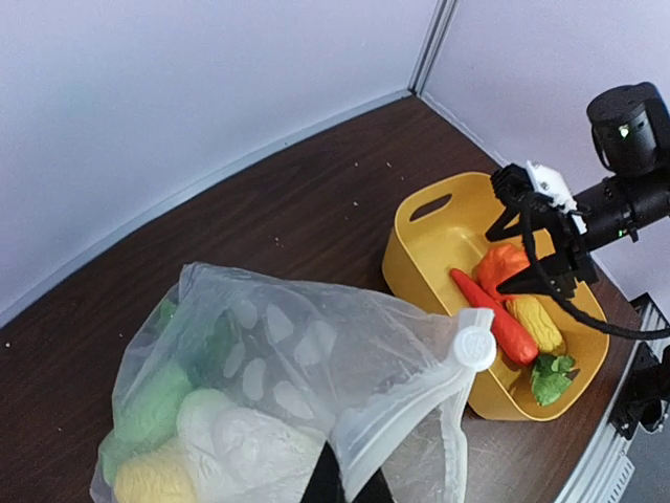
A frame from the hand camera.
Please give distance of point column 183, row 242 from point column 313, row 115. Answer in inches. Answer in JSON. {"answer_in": 13.0}
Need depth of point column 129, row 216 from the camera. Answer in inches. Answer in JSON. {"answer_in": 18.4}
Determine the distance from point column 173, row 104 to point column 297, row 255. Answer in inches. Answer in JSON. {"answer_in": 10.6}
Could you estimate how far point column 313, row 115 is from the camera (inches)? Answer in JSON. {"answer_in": 24.0}
